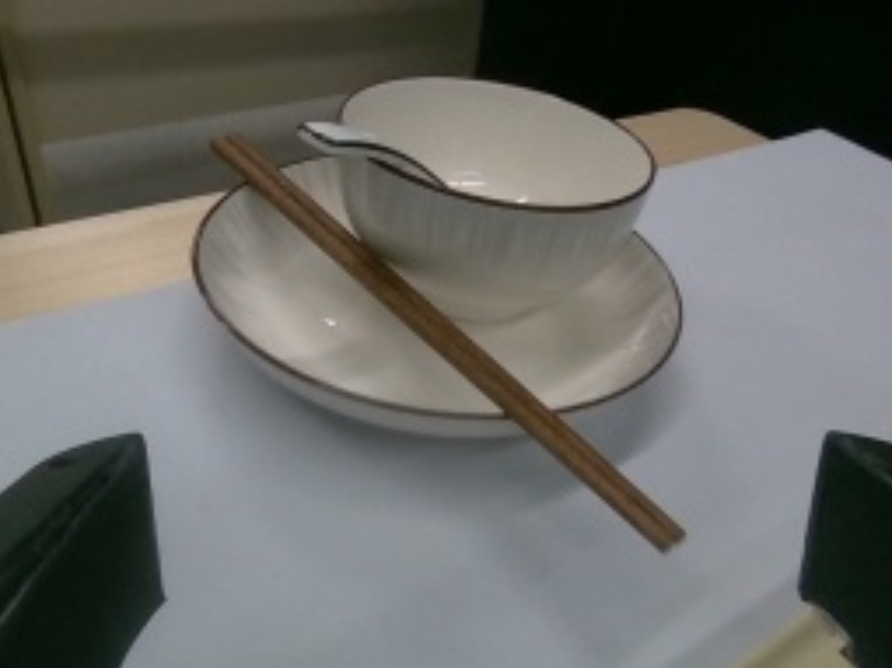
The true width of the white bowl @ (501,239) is 0.098 metres.
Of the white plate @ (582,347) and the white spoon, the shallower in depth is the white spoon.
